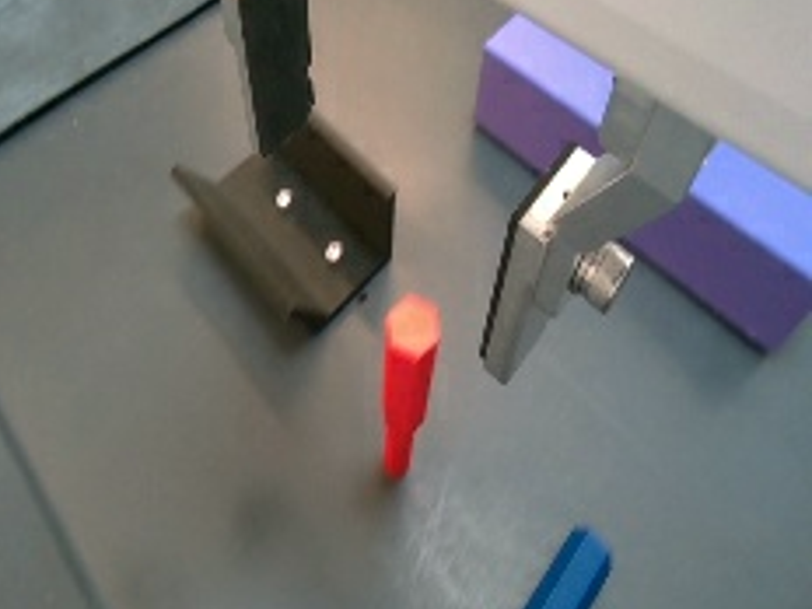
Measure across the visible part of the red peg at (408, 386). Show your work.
Physical size ~ 1.8 cm
Edge pixels: (387, 385), (429, 387)
Apparent size = sqrt((429 - 387)**2 + (387 - 385)**2) = 42 px
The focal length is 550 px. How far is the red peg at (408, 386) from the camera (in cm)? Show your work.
Distance from the camera = focal length * physical size / apparent size = 550 * 1.8 / 42 = 23.6 cm
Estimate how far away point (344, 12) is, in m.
0.487
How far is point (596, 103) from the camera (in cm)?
35.2
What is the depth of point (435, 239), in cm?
37.5
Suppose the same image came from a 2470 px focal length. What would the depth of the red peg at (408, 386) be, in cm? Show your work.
Distance from the camera = focal length * physical size / apparent size = 2470 * 1.8 / 42 = 105.9 cm
